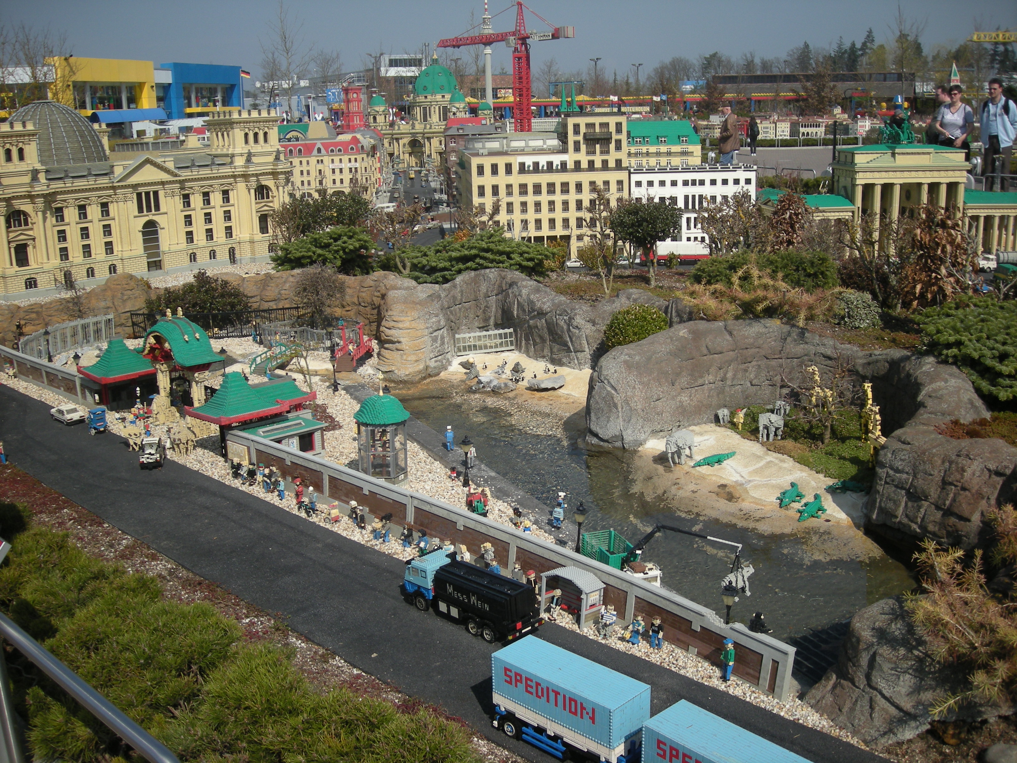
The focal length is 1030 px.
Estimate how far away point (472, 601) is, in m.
2.859
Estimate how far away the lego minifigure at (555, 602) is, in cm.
292.3
